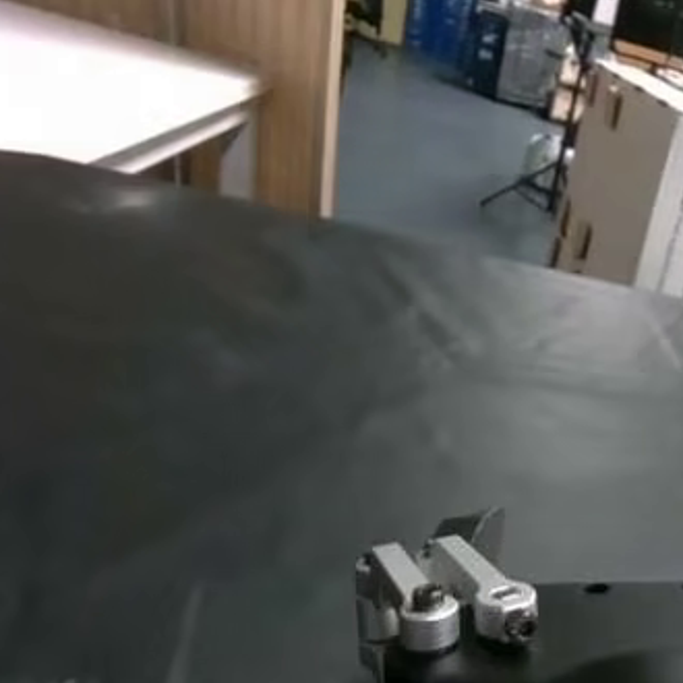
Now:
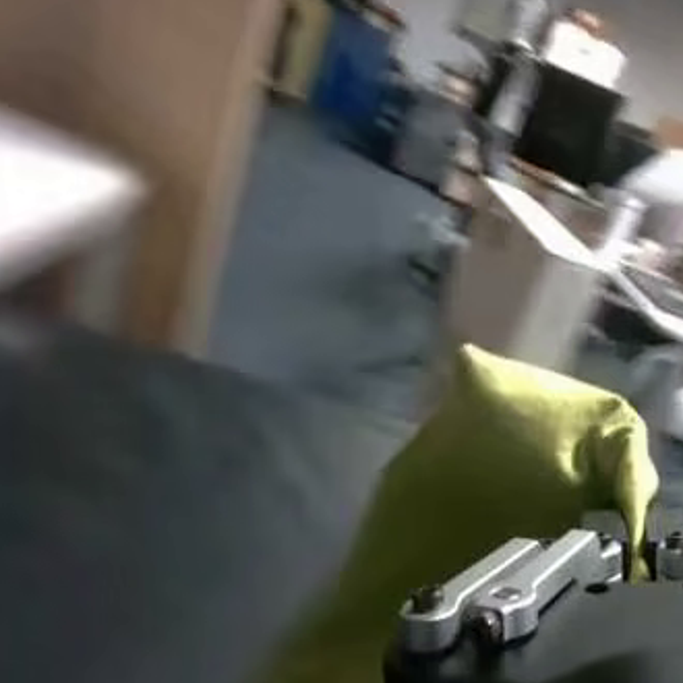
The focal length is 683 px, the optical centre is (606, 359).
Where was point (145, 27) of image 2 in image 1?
out of view
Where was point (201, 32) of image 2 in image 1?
out of view
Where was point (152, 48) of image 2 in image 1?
out of view
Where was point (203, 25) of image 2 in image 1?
out of view
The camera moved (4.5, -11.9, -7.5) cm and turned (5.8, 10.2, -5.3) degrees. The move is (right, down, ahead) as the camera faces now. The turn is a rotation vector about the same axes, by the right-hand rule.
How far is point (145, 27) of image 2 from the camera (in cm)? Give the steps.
Match in image 1: out of view, so can't triangulate
Depth by eye ~ 104.9 cm
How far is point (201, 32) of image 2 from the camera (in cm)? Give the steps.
Match in image 1: out of view, so can't triangulate
Depth by eye ~ 102.0 cm
